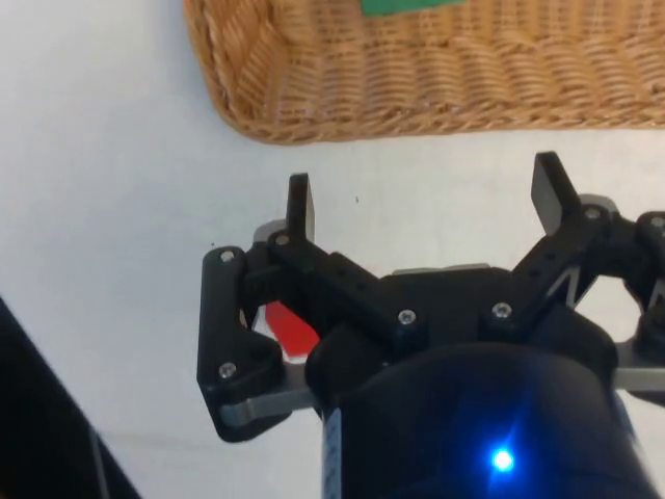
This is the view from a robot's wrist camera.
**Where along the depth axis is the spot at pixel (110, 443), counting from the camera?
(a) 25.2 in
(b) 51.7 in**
a

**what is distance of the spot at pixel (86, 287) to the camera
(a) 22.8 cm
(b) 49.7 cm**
b

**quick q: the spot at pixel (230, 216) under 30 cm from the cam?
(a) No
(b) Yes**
a

